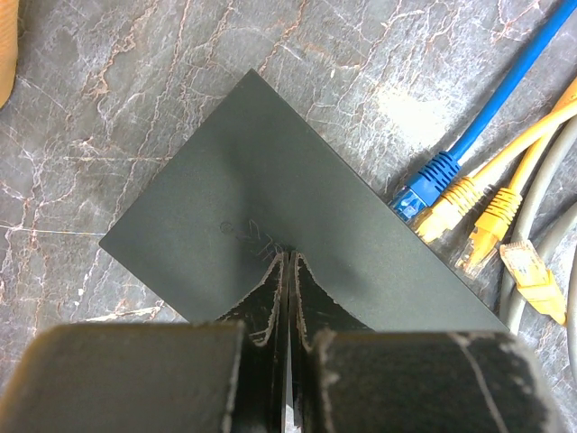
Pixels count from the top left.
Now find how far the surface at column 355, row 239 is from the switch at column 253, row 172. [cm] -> Estimated: 5 centimetres.
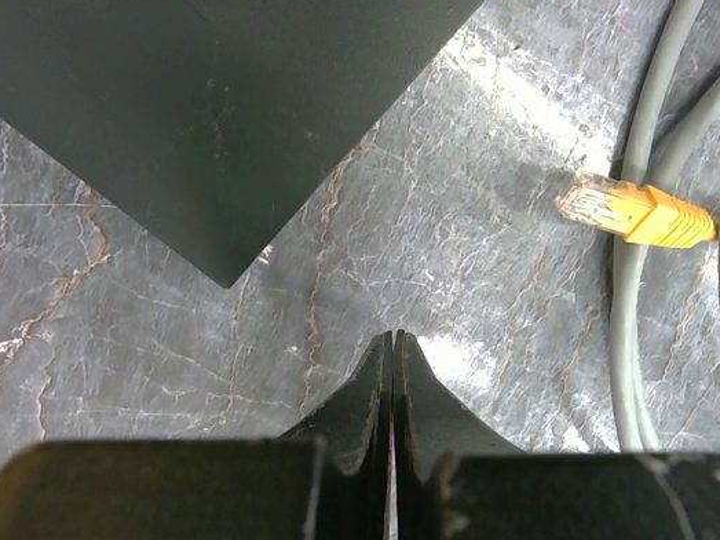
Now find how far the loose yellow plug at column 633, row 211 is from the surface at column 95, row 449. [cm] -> Estimated: 13 centimetres.
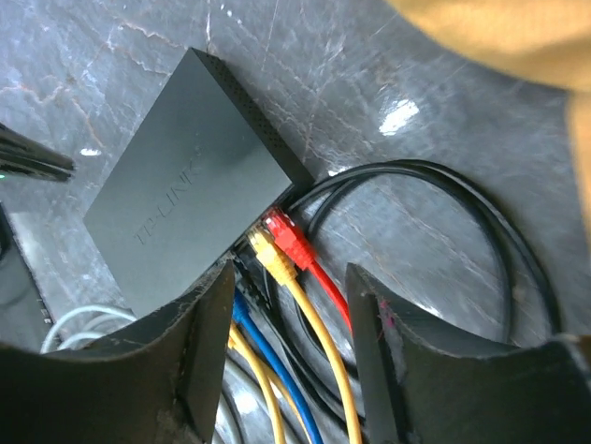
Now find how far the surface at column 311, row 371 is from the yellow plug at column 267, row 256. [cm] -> Estimated: 7 centimetres.
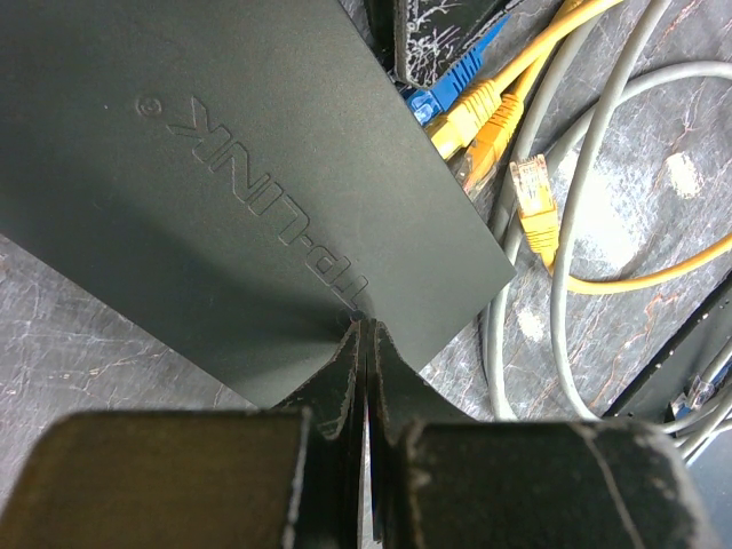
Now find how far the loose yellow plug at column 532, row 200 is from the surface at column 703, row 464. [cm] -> Estimated: 34 centimetres.
